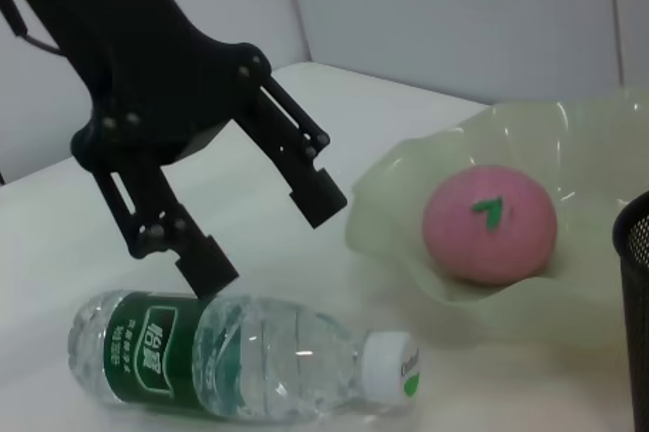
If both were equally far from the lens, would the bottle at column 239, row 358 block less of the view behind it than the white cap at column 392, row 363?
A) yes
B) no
B
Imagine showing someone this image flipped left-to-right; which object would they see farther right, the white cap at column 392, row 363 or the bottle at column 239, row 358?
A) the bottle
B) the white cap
A
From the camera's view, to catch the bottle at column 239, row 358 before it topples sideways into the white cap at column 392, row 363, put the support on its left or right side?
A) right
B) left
A
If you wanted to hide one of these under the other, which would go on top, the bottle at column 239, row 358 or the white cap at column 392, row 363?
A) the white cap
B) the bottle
B
